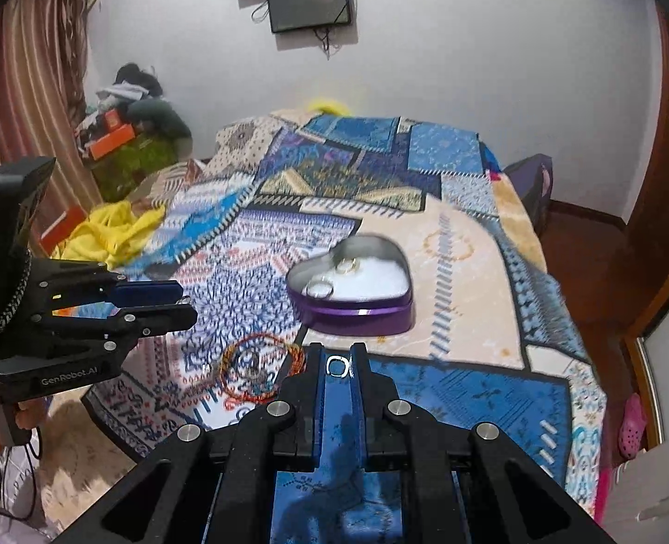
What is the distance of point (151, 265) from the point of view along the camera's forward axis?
285 mm

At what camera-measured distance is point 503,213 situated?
0.516m

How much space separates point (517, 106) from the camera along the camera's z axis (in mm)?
1069

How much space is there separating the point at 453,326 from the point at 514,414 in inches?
3.19

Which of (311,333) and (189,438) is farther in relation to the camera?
(311,333)

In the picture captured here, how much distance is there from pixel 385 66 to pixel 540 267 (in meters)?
1.224

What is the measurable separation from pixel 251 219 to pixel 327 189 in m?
0.113

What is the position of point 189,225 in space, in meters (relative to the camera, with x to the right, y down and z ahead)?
(-0.205, -0.067, 0.367)

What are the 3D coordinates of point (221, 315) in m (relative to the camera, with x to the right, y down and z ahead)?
(-0.104, 0.039, 0.247)

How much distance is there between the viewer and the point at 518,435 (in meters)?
0.122

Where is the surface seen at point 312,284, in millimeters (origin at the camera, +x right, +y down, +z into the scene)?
(-17, 10, 232)

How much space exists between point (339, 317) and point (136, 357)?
0.558 feet

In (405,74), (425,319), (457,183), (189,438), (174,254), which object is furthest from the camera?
(405,74)

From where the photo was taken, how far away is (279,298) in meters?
0.257

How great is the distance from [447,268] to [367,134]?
2.141ft

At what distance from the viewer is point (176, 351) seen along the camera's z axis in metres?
0.207

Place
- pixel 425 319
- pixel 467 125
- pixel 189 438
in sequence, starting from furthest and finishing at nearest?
pixel 467 125, pixel 425 319, pixel 189 438

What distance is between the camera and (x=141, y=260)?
0.396 metres

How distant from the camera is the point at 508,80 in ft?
3.259

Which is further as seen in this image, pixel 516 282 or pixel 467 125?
pixel 467 125

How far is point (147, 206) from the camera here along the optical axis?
0.926 m

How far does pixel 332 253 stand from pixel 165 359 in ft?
0.563

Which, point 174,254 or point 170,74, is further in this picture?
point 170,74
